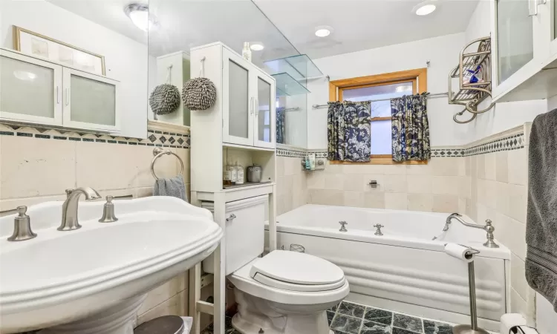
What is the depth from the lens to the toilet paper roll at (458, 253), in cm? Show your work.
Opposite edges: (444, 245), (473, 257)
Physical size across the line of sight ≈ 17.8 cm
Size in pixels = √((473 − 444)² + (257 − 245)²) = 31 px
Focal length ≈ 260 px
Distance = focal length × physical size / size in pixels = 260 × 17.8 / 31 = 149.3 cm
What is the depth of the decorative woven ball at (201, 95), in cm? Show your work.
Opposite edges: (181, 94), (216, 94)
Physical size across the line of sight ≈ 18.0 cm
Size in pixels = 216 − 181 = 35 px
Distance = focal length × physical size / size in pixels = 260 × 18.0 / 35 = 133.7 cm
